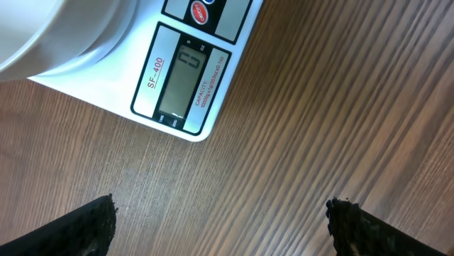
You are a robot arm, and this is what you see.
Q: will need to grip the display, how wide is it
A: About 0.8 in.
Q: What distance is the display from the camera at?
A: About 6.5 in.
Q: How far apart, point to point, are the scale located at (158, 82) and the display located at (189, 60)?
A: About 1.1 in.
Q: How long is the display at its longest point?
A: About 1.9 in.
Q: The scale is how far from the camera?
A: About 6.6 in.
